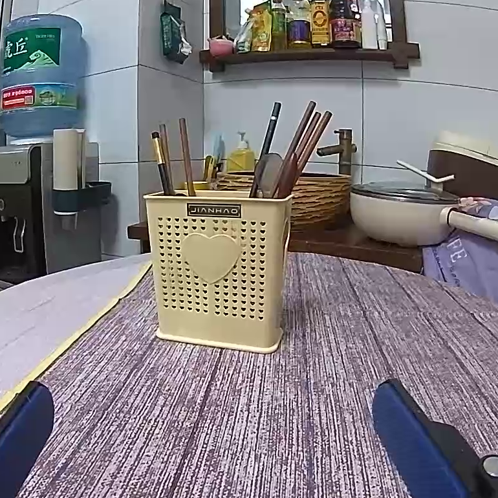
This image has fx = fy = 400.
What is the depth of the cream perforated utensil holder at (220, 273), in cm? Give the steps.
Real size ≈ 13.2 cm
Edge pixels: (153, 264), (283, 275)
Size in the image = √((283 − 153)² + (275 − 264)²) = 130 px
Depth = focal length × real size / size in the image = 400 × 13.2 / 130 = 40.6 cm
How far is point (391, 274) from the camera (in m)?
0.646
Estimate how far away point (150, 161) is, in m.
1.188
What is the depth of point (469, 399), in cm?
28.3
